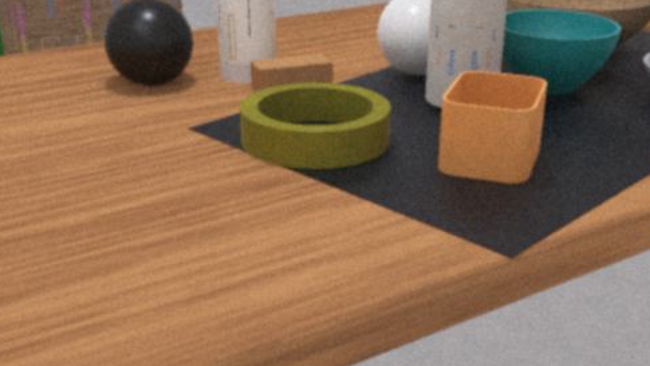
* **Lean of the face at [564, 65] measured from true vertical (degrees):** 26 deg
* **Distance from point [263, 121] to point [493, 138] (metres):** 0.14 m
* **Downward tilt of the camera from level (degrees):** 24 deg
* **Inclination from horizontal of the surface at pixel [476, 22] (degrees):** 90 deg
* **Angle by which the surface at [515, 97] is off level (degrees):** 90 deg
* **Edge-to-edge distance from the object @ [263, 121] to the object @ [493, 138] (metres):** 0.04 m
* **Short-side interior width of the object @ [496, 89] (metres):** 0.05 m
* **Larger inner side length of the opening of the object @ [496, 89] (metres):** 0.07 m
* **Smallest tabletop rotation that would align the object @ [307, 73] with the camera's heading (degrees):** 70 deg
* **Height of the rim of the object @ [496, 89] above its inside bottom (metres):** 0.04 m
